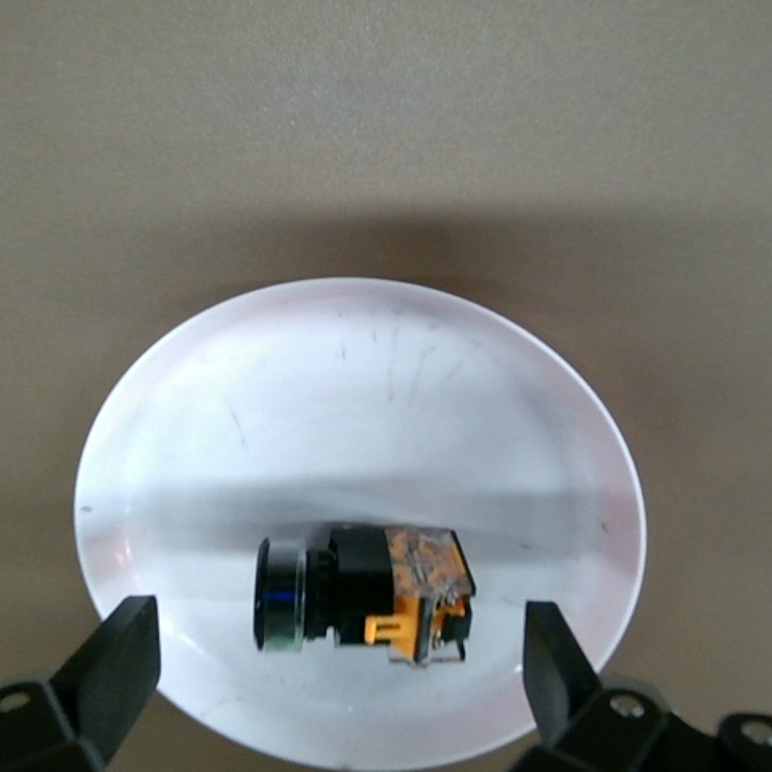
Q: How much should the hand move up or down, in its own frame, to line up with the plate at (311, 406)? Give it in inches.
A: Move the gripper 1.9 inches up.
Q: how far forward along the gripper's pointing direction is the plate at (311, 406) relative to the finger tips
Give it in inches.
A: Estimated 1.8 inches.
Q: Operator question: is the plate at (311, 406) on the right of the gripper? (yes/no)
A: No.
